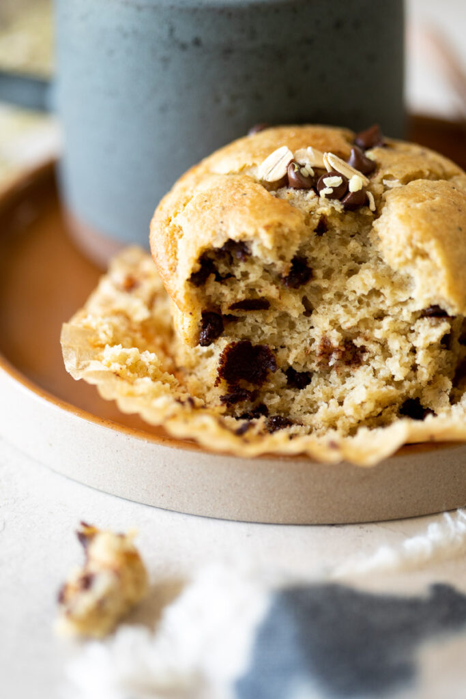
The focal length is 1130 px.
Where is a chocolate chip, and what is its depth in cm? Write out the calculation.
Pixel: (245, 363)
Edge pixels: (219, 367), (274, 359)
Apparent span = sqrt((274 - 219)^2 + (367 - 359)^2) = 56 px
Physical span ≈ 1.2 cm
Depth = focal length * physical span / apparent span = 1130 * 1.2 / 56 = 24.2 cm
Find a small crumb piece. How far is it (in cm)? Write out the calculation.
Pixel: (102, 583)
Edge pixels: (78, 635), (129, 532)
Apparent span = sqrt((129 - 78)^2 + (635 - 532)^2) = 115 px
Physical span ≈ 2.1 cm
Depth = focal length * physical span / apparent span = 1130 * 2.1 / 115 = 20.6 cm
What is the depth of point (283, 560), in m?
0.222
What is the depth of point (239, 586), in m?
0.209
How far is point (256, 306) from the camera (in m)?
0.240
